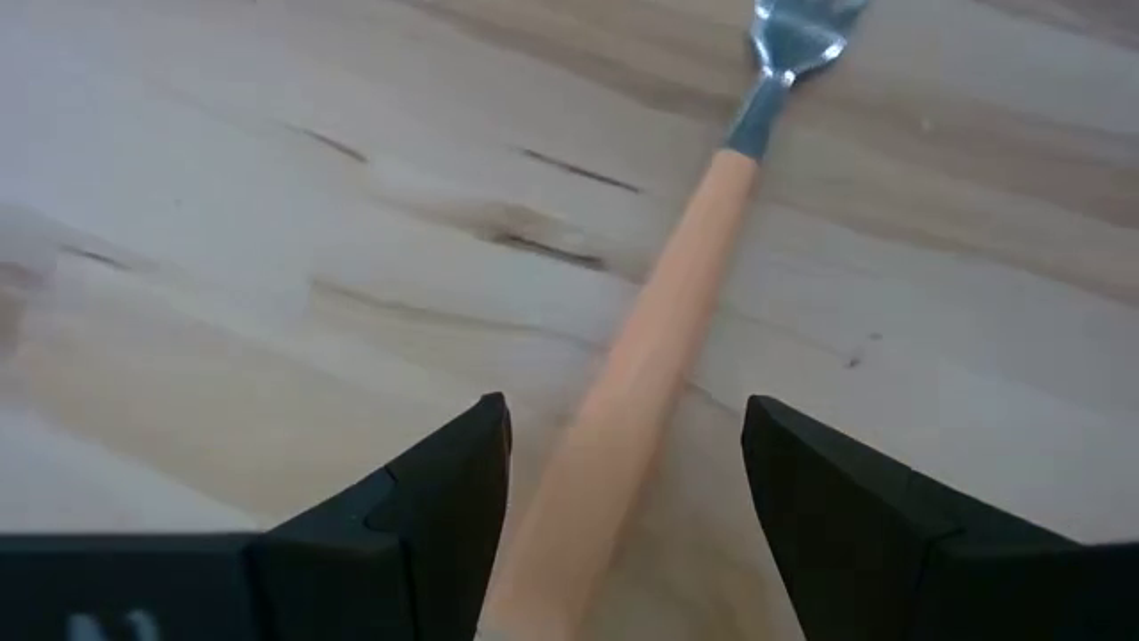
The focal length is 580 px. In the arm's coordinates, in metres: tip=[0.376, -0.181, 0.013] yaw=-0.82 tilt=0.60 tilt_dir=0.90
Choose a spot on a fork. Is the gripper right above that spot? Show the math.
Fork: at (659, 339)
Spot straight below the gripper: (635, 429)
Gap right in the picture ≈ 0.006 m
Gap up in the picture ≈ 0.019 m
Picture right, in the arm's axes = (cos(yaw), sin(yaw)) = (cos(-0.82), sin(-0.82)) = (0.682, -0.731)
Picture up, in the arm's axes = (-sin(yaw), cos(yaw)) = (0.731, 0.682)
Move = gap right × picture right + gap up × picture up = 0.006 × (0.682, -0.731) + 0.019 × (0.731, 0.682) = (0.018, 0.009) m
Target = tip + move = (0.376, -0.181) + (0.018, 0.009) = (0.394, -0.172) m
Length of the move = √(0.018² + 0.009²) = 0.02012 m
Lined up (within 0.02 m)? 0.02012 ≥ 0.02, so no
